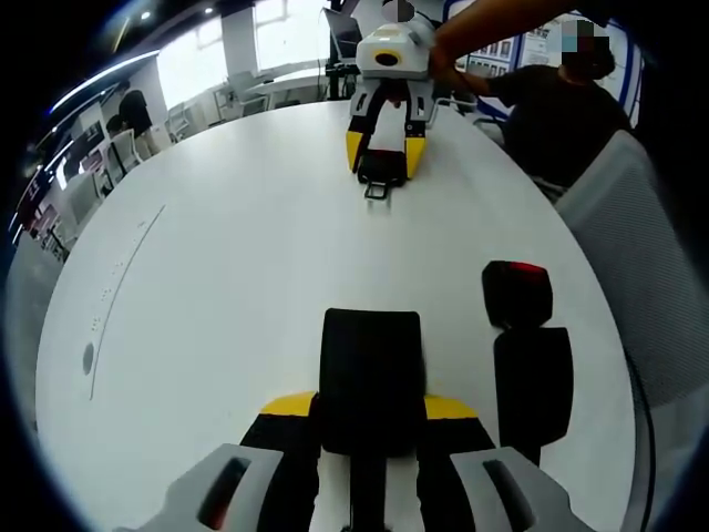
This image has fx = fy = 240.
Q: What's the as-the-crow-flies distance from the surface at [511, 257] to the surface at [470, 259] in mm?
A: ~45 millimeters.
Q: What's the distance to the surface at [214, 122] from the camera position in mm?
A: ~2641 millimeters.
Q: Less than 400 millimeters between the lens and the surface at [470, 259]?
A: Yes.
